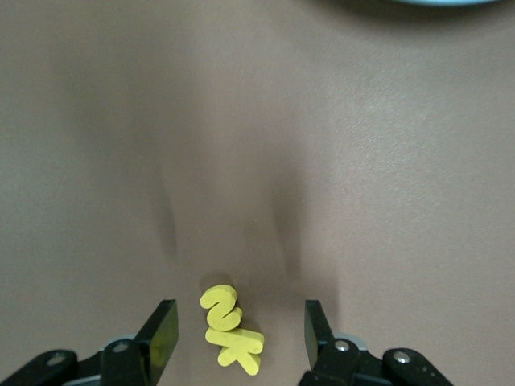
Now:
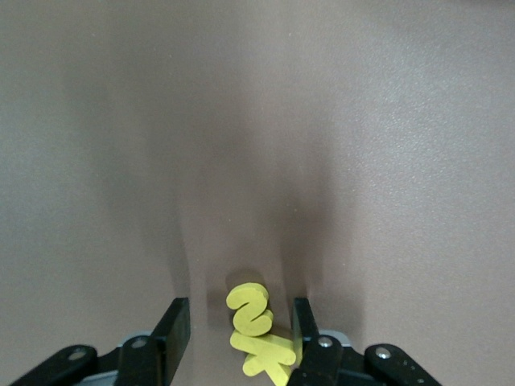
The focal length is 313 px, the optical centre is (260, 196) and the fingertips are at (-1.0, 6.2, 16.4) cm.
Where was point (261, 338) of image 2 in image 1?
[232, 332]
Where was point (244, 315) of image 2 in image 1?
[216, 313]
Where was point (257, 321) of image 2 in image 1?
[228, 317]
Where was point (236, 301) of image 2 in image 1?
[208, 301]
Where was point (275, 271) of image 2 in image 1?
[242, 273]
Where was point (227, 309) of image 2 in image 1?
[201, 308]
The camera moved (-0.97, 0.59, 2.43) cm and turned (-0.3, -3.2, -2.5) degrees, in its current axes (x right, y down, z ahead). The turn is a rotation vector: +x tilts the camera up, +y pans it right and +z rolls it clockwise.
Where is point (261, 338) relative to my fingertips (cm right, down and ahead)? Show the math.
In image 1: (232, 332)
Lens distortion: small
Corrected for the turn = (232, 332) rotated by (0.3, 3.2, 2.5) degrees = (244, 329)
Shift in x = 244 − 261 = -17 px
Pixels from centre = 244 − 260 = -16 px
Depth = (focal length × move right − pixels from centre × move ahead) / shift = (313 × (-0.97) − (-16) × 2.43) / (-17) = (-303.61 − (-38.88)) / (-17) = -264.73 / (-17) = 15.6 cm
Right of the camera = (x − centre x) × depth / focal length = (261 − 260) × 15.6 / 313 = 0.0 cm
Down from the camera = (y − centre y) × depth / focal length = (338 − 196) × 15.6 / 313 = 7.1 cm
Offset = (right, down, depth) − fingertips = (0.0, 7.1, 15.6) − (-1.0, 6.2, 16.4) = (1.0, 0.9, -0.8) cm
Between the fingers? yes
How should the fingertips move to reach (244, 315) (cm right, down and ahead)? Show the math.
In image 1: (216, 313)
Lens distortion: small
Corrected for the turn = (216, 313) rotated by (0.3, 3.2, 2.5) degrees = (229, 309)
Shift in x = 229 − 244 = -15 px
Pixels from centre = 229 − 260 = -31 px
Depth = (focal length × move right − pixels from centre × move ahead) / shift = (313 × (-0.97) − (-31) × 2.43) / (-15) = (-303.61 − (-75.33)) / (-15) = -228.28 / (-15) = 15.2 cm
Right of the camera = (x − centre x) × depth / focal length = (244 − 260) × 15.2 / 313 = -0.8 cm
Down from the camera = (y − centre y) × depth / focal length = (315 − 196) × 15.2 / 313 = 5.8 cm
Offset = (right, down, depth) − fingertips = (-0.8, 5.8, 15.2) − (-1.0, 6.2, 16.4) = (0.2, -0.4, -1.2) cm
Between the fingers? yes
